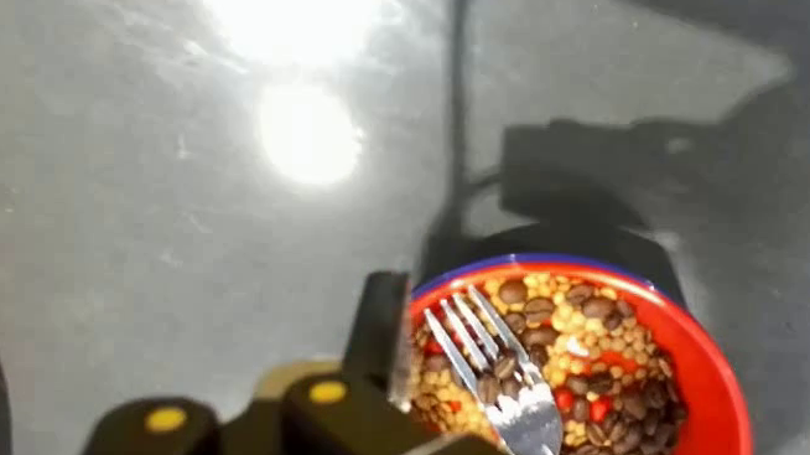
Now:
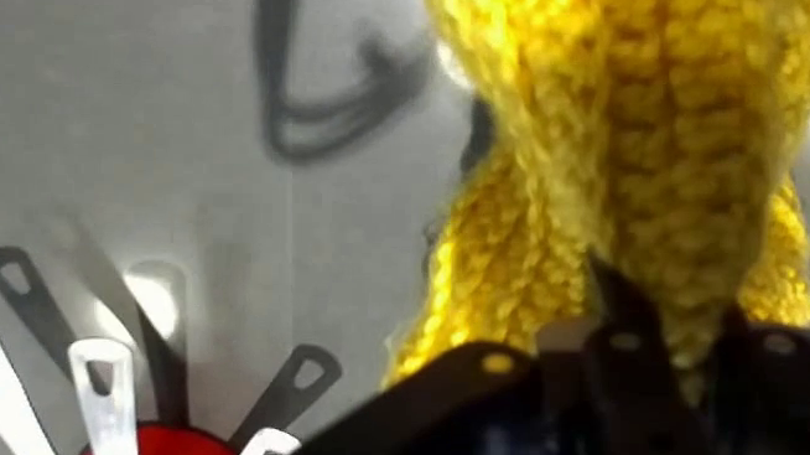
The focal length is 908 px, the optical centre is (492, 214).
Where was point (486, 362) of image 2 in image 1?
on the gripper
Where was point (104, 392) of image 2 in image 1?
out of view
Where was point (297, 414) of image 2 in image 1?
out of view
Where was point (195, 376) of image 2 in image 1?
out of view
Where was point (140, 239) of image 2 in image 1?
out of view
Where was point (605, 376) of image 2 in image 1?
on the gripper
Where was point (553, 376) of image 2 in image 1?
on the gripper
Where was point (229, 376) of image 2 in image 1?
out of view
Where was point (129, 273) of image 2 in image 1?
out of view
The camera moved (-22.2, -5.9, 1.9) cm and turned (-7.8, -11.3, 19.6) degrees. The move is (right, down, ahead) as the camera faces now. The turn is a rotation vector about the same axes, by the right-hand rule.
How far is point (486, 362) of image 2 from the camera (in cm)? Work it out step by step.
Match in image 1: it moves with the camera, so can't triangulate
Depth: about 11.8 cm
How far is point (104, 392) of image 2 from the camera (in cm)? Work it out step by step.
Match in image 1: out of view, so can't triangulate
Depth: about 32.3 cm
